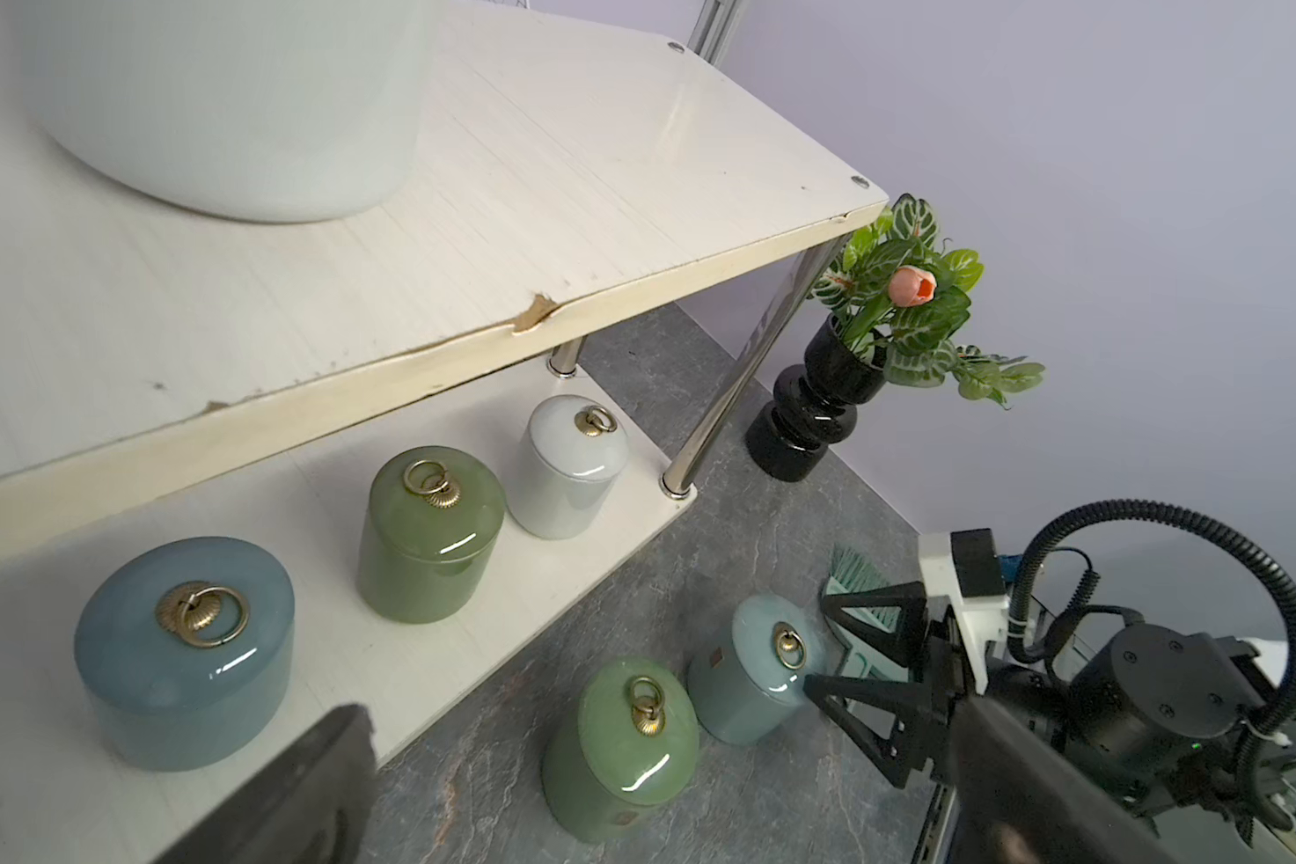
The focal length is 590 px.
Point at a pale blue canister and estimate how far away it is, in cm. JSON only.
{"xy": [181, 637], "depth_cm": 23.9}
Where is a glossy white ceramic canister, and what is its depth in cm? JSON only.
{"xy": [223, 14], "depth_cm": 9.8}
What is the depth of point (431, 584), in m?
0.34
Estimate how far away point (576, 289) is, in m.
0.16
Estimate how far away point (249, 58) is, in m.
0.10
